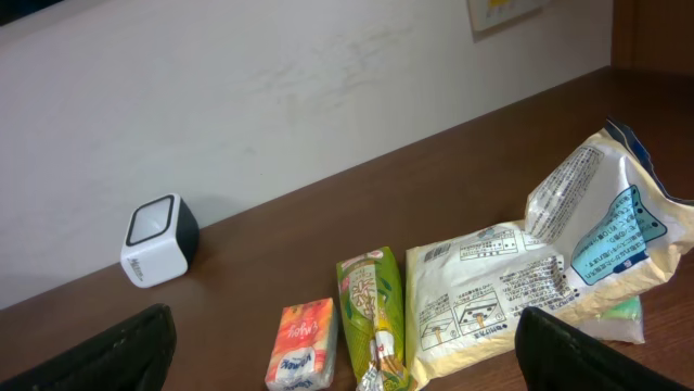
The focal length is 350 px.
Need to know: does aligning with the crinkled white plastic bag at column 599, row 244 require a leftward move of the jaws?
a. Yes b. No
b
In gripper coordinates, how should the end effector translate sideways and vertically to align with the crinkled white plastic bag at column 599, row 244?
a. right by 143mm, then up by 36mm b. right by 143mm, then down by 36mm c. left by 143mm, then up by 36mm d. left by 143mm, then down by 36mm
b
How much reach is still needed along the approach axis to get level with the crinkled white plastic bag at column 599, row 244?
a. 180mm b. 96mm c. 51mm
b
